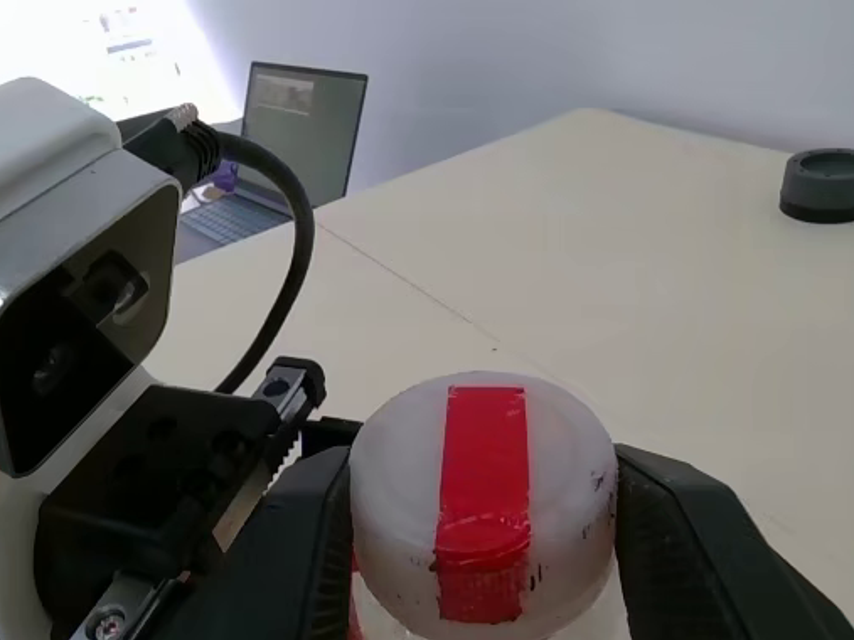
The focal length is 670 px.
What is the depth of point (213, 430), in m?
0.139
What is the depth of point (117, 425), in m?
0.142
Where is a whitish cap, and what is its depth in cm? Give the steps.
Pixel: (482, 506)
Edges: (352, 510), (613, 510)
Size in the image = 613 - 352 = 261 px
Real size ≈ 3.4 cm
Depth = focal length * real size / size in the image = 670 * 3.4 / 261 = 8.7 cm
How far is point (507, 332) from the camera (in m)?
0.472
